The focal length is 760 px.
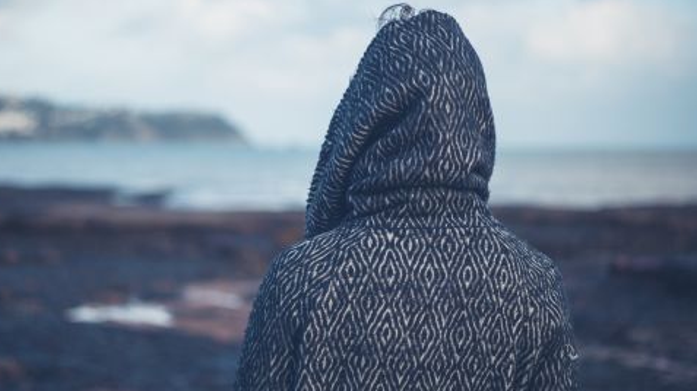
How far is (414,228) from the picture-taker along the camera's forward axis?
1585mm

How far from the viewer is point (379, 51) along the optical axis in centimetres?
162

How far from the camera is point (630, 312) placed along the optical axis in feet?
38.0

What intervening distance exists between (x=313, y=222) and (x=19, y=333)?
806 cm

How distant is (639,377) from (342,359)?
23.4 feet

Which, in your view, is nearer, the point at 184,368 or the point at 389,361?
the point at 389,361

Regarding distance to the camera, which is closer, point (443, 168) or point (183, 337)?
point (443, 168)

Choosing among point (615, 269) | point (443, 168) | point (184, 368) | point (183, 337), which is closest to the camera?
point (443, 168)

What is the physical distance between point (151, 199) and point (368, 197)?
39647 millimetres

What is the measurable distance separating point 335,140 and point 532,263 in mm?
509

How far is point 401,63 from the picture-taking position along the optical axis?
5.18 feet

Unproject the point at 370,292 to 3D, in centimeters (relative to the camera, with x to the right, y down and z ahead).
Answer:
(5, 20, 158)

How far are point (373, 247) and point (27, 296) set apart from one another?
10799 mm

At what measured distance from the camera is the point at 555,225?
25.6m

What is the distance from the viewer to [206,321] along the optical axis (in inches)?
406

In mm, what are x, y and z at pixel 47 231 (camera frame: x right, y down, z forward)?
(-8082, 958, 20044)

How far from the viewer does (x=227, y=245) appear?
18.2m

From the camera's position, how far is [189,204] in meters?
40.0

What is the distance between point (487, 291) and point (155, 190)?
5202 centimetres

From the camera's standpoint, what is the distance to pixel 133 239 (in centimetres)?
1945

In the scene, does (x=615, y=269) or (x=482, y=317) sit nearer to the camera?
(x=482, y=317)

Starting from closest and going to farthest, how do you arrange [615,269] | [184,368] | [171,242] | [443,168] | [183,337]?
[443,168] < [184,368] < [183,337] < [615,269] < [171,242]

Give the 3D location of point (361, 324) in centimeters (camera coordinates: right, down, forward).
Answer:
(3, 27, 159)
